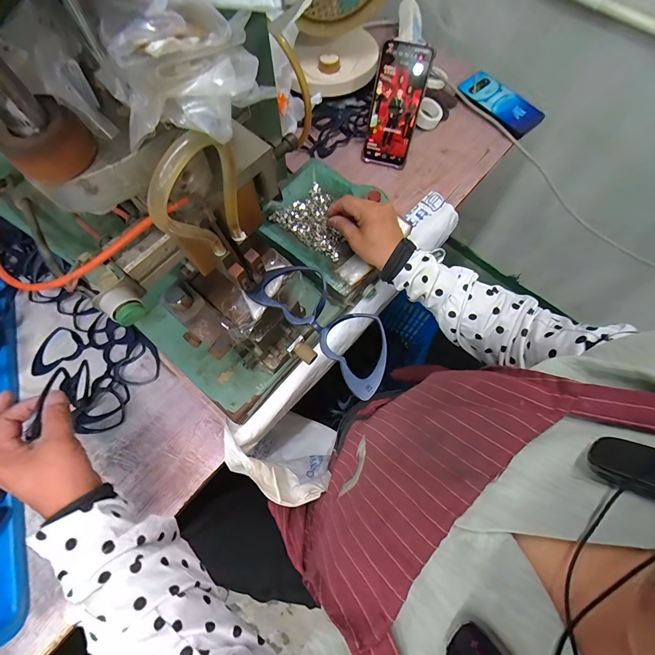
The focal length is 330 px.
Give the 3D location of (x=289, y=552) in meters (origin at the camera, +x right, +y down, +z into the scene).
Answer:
(-0.053, 0.313, 0.460)

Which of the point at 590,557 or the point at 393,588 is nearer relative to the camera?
the point at 590,557

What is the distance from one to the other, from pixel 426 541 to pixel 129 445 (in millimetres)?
400

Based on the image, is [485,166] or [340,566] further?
[485,166]

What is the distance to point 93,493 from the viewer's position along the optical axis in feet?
0.967

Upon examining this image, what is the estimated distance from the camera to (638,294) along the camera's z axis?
1022mm

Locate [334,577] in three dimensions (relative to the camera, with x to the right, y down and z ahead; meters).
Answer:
(0.005, 0.179, 0.236)

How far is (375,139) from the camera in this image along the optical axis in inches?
22.25

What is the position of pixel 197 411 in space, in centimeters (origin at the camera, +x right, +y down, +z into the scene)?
(-17.9, 11.6, 45.3)

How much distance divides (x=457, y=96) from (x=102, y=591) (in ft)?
2.880

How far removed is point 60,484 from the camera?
278mm

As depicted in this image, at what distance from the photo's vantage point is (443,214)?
56.0 cm

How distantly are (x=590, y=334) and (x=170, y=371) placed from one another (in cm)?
49.8

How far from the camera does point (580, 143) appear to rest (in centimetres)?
75.6

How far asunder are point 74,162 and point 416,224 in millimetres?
496

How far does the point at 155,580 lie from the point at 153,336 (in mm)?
275

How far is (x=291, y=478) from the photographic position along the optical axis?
0.468 m

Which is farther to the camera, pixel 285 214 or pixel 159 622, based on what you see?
pixel 285 214

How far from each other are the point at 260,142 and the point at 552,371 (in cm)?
29.2

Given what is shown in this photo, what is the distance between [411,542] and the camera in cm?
21.6

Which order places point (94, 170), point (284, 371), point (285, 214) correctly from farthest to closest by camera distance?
point (285, 214) → point (284, 371) → point (94, 170)

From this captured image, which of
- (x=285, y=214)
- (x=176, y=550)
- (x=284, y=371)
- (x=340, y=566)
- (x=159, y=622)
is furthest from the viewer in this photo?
(x=285, y=214)

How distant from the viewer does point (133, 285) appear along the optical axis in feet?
0.742
